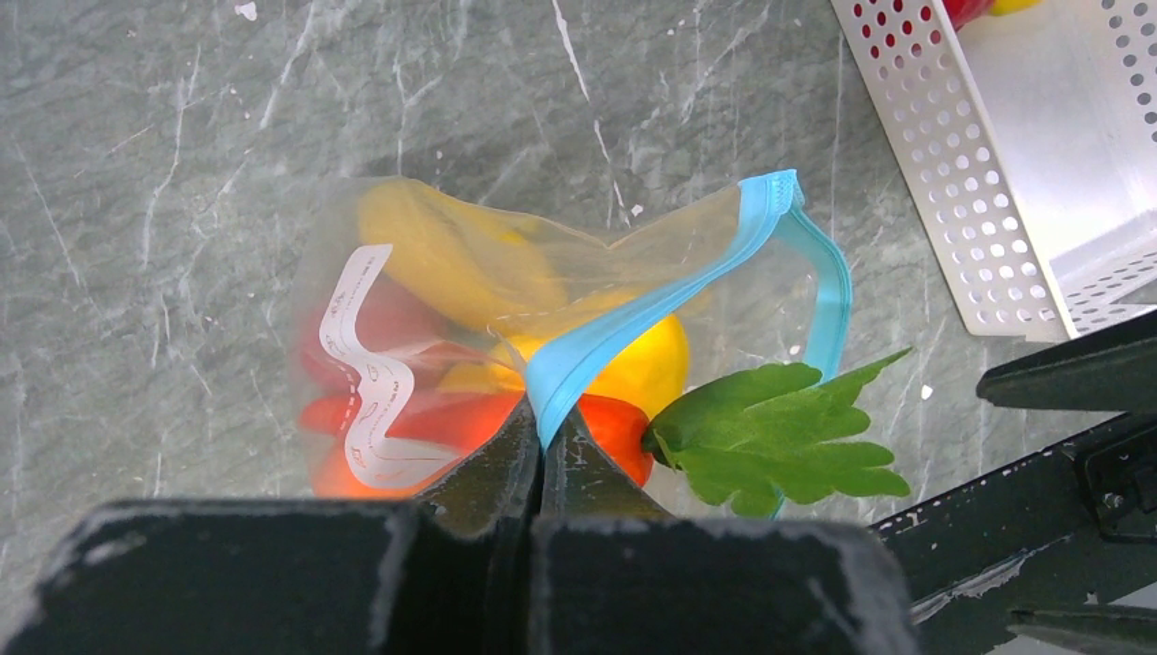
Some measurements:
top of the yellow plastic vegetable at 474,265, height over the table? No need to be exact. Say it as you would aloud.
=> Thirty millimetres.
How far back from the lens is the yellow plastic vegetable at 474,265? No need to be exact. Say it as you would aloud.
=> Three hundred forty millimetres.
